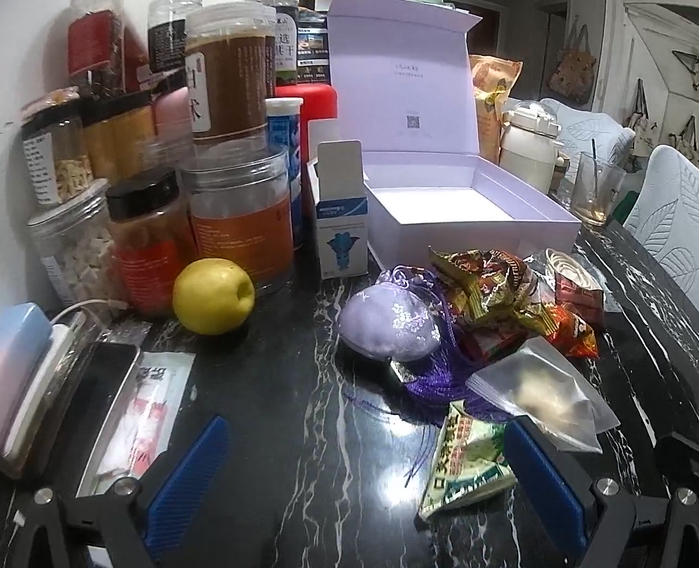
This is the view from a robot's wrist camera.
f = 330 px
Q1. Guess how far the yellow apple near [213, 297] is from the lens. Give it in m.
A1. 0.202 metres

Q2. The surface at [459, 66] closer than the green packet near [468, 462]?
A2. no

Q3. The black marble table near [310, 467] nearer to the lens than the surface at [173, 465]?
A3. no

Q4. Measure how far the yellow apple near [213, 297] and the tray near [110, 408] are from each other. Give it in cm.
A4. 9.9 centimetres

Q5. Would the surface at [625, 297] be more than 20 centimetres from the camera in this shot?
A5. yes

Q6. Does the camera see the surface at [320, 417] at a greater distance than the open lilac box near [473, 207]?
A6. no

